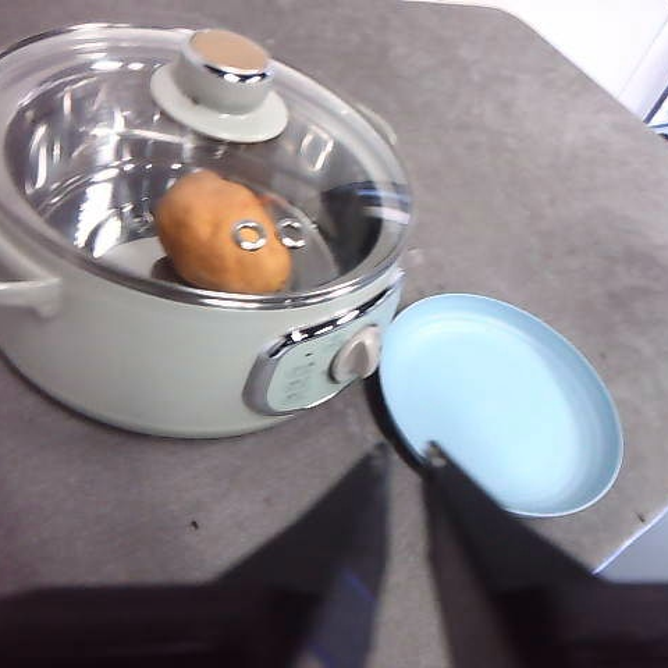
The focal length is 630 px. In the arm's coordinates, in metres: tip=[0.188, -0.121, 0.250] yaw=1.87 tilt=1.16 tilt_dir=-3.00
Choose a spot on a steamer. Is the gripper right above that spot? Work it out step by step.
Steamer: at (134, 362)
Going straight down, the gripper lands: below the image
Error right in the image ≈ -0.087 m
Error up in the image ≈ 0.135 m
Image right, in the arm's axes = (cos(yaw), sin(yaw)) = (cos(1.87), sin(1.87)) = (-0.295, 0.956)
Image up, in the arm's axes = (-sin(yaw), cos(yaw)) = (-0.956, -0.295)
Move = error right × image right + error up × image up = -0.087 × (-0.295, 0.956) + 0.135 × (-0.956, -0.295) = (-0.103, -0.123) m
Goal = tip + move = (0.188, -0.121) + (-0.103, -0.123) = (0.085, -0.244) m
Length of the move = √((-0.103)² + (-0.123)²) = 0.160 m
Lined up (within 0.02 m)? 0.160 ≥ 0.02, so no
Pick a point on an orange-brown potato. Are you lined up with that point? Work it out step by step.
Orange-brown potato: at (223, 230)
Going straight down, the gripper lands: below the image
Error right in the image ≈ -0.064 m
Error up in the image ≈ 0.222 m
Image right, in the arm's axes = (cos(yaw), sin(yaw)) = (cos(1.87), sin(1.87)) = (-0.295, 0.956)
Image up, in the arm's axes = (-sin(yaw), cos(yaw)) = (-0.956, -0.295)
Move = error right × image right + error up × image up = -0.064 × (-0.295, 0.956) + 0.222 × (-0.956, -0.295) = (-0.193, -0.127) m
Goal = tip + move = (0.188, -0.121) + (-0.193, -0.127) = (-0.005, -0.248) m
Length of the move = √((-0.193)² + (-0.127)²) = 0.231 m
Lined up (within 0.02 m)? 0.231 ≥ 0.02, so no
